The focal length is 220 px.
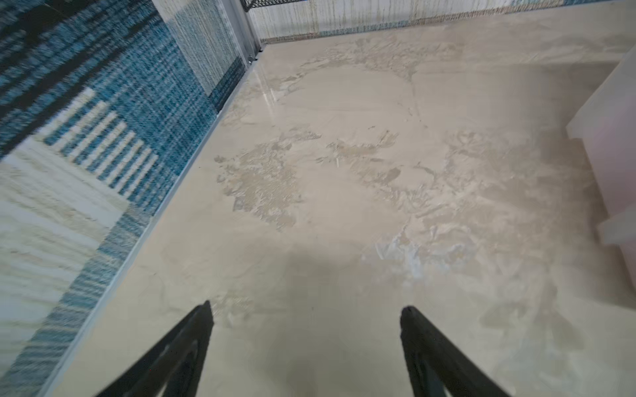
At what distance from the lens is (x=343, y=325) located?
156 mm

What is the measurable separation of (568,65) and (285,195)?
0.325 metres

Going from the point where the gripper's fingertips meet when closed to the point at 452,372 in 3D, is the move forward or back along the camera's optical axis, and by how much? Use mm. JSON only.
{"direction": "back", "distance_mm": 32}

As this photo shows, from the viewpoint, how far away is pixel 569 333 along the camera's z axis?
0.129 meters

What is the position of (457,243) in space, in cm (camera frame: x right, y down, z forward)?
(11.3, 3.6, 16.7)

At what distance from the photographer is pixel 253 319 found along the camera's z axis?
0.171m

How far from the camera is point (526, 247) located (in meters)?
0.156

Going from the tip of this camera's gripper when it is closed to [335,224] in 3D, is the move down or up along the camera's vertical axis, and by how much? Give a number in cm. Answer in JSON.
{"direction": "up", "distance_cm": 2.5}

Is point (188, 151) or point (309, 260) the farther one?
point (188, 151)

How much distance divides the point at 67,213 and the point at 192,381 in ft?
0.826

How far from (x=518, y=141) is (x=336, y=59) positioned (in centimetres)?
25.4

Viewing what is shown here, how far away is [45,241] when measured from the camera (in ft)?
0.695

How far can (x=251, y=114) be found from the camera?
0.318 metres

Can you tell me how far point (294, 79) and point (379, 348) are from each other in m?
0.329

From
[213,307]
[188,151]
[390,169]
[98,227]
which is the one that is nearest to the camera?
[213,307]

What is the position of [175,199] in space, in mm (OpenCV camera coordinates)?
(-154, 8, 261)

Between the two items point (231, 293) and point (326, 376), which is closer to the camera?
point (326, 376)

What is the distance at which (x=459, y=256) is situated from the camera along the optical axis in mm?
162

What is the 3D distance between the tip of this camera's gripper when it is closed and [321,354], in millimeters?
76

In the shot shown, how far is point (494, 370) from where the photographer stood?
0.418ft

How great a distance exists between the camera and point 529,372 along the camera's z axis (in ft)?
0.407

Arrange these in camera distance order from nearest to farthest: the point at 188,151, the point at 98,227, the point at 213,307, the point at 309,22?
the point at 213,307 < the point at 98,227 < the point at 188,151 < the point at 309,22

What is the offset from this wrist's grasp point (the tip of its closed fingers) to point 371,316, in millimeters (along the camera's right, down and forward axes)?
(45, 30, 61)

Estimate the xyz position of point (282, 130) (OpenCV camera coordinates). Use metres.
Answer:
(-0.032, -0.073, 0.284)

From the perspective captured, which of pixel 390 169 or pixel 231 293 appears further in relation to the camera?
pixel 390 169

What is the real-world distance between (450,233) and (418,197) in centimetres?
3.6

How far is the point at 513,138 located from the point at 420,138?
77 millimetres
